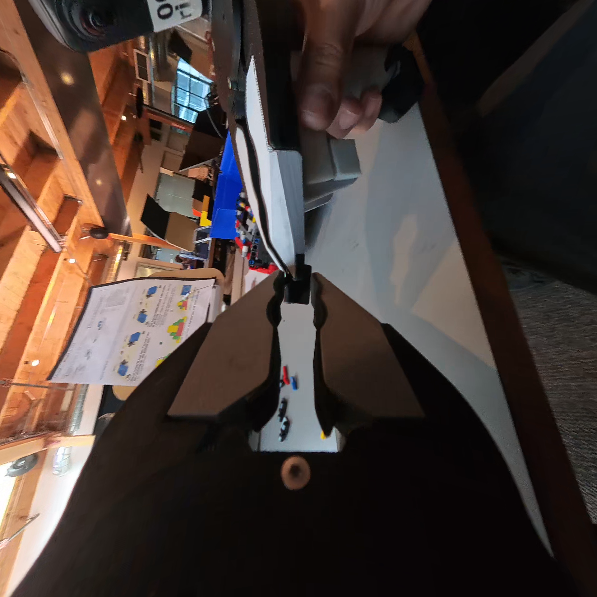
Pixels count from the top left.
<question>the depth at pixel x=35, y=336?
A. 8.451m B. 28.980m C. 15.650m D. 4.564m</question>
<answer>D</answer>
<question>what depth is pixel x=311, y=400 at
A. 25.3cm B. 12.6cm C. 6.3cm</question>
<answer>A</answer>
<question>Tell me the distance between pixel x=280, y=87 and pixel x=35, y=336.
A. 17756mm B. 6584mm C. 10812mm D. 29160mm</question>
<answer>B</answer>
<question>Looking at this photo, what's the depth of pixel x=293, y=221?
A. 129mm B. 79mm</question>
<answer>A</answer>
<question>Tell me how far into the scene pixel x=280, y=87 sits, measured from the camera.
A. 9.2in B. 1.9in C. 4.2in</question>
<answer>C</answer>
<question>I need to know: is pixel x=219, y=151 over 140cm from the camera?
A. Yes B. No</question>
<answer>B</answer>
